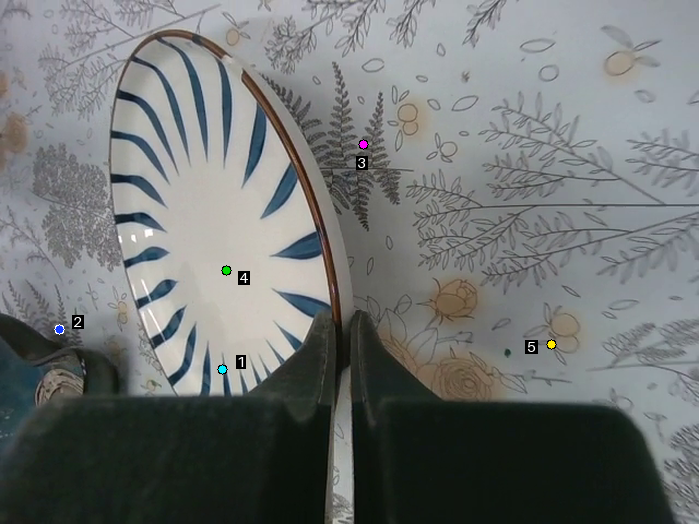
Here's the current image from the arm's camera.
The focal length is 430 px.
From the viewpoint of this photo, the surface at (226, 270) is 21.6 cm away.
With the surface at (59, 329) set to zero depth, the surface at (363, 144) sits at -14.7 cm.
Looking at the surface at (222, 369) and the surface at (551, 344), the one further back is the surface at (222, 369).
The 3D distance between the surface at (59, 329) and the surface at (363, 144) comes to 30.2 cm.
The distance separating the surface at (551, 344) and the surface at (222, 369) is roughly 16.7 cm.
